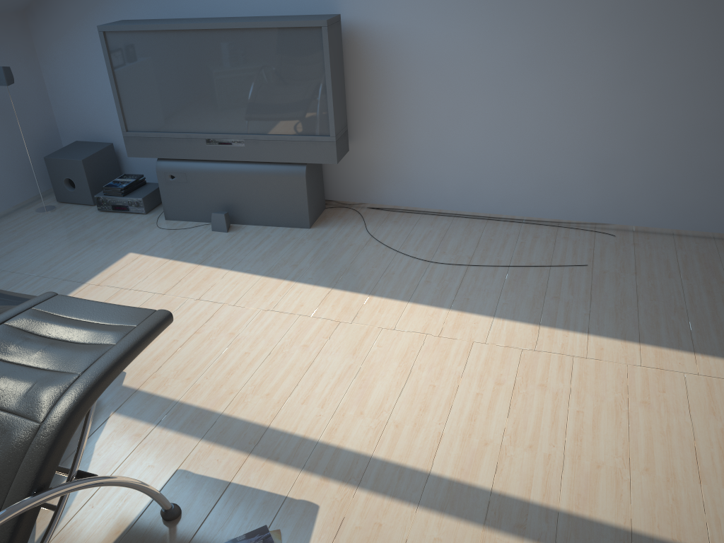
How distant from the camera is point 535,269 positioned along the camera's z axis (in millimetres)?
3938

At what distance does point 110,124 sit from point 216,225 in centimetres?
162

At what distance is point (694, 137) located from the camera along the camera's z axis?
395 cm

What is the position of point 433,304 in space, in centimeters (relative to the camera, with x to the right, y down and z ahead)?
(42, 19, 364)

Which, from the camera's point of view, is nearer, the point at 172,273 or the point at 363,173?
the point at 172,273

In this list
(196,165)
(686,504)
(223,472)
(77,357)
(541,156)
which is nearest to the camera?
(77,357)

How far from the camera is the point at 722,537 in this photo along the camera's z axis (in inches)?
85.8

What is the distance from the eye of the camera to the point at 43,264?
4.38 m

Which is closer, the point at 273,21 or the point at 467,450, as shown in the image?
the point at 467,450

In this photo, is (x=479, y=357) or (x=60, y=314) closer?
(x=60, y=314)

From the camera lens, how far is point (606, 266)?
12.9ft

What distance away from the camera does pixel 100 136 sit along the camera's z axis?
18.2ft

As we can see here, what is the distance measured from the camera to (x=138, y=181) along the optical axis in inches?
205

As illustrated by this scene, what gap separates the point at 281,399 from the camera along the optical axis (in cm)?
296

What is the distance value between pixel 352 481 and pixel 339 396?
523 mm

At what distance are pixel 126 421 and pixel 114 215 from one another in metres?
2.68

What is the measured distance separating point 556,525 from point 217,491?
4.24ft

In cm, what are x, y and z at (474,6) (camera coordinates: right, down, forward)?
(72, -170, 402)

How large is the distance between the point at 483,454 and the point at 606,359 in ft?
3.08

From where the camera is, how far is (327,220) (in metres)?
4.80

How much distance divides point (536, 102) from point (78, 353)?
3.25 m

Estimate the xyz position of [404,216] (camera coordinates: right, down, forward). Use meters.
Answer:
(0.33, -0.42, 4.78)

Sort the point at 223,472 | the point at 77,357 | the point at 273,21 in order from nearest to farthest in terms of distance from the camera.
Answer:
the point at 77,357 → the point at 223,472 → the point at 273,21
